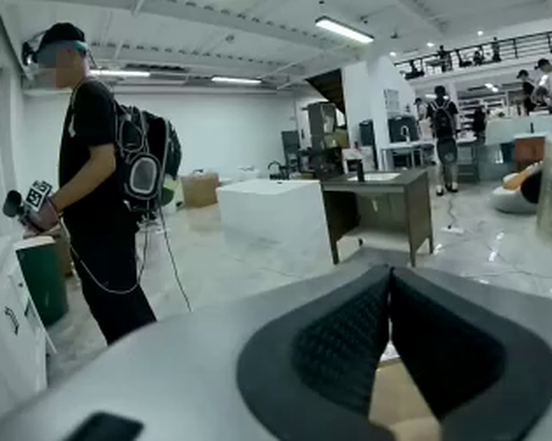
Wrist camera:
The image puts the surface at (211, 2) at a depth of 9.2 ft.
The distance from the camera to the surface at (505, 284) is 4.7 ft.
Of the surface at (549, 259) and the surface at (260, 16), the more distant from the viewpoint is the surface at (260, 16).
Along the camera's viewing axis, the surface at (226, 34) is 12.6 ft out.
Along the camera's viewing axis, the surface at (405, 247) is 7.9 ft out.
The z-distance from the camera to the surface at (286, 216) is 11.1 ft.
